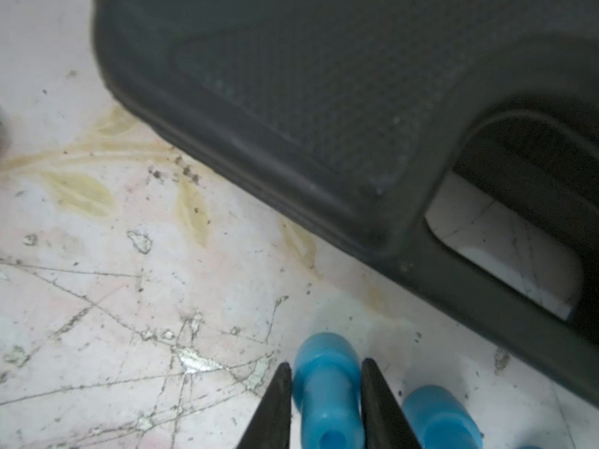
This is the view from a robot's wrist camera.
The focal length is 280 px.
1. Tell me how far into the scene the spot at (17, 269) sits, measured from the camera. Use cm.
I'd say 11.7 cm.
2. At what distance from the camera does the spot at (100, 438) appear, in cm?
11.8 cm or so.
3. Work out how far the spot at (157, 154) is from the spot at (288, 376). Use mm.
Best guess: 90 mm.
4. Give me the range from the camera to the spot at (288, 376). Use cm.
Maybe 8.8 cm.
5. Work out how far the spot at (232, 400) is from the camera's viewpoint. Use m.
Looks like 0.115 m.
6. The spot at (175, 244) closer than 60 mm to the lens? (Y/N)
N
